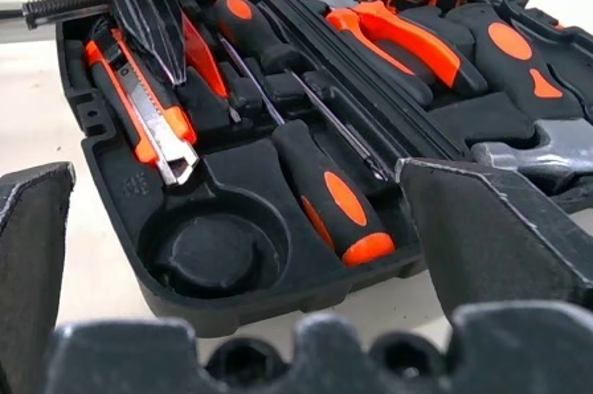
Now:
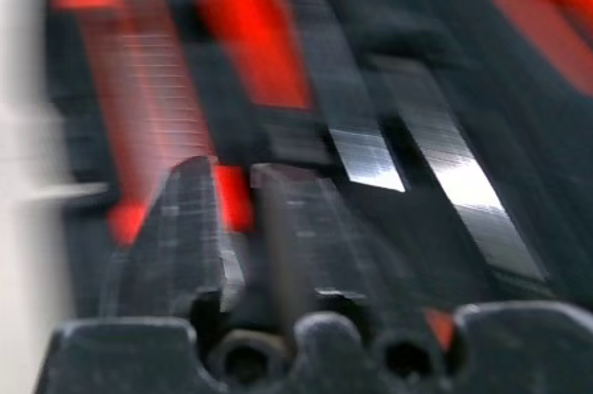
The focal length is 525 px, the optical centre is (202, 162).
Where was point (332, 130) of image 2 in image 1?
[237, 98]
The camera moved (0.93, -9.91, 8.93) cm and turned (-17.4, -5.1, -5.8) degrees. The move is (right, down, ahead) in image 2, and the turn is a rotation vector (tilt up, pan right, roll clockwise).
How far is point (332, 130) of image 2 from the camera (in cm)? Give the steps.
In image 1: (237, 98)
Lens distortion: small
With the camera's turn undone = (237, 98) rotated by (17.4, 5.1, 5.8) degrees = (306, -70)
Parallax in y = -70 - 130 = -200 px
Pixels from centre = -70 - 162 = -232 px
Depth = (focal length × move down - pixels from centre × move ahead) / parallax = (525 × (-9.91) - (-232) × 8.93) / (-200) = (-5202.75 - (-2071.76)) / (-200) = -3130.99 / (-200) = 15.7 cm
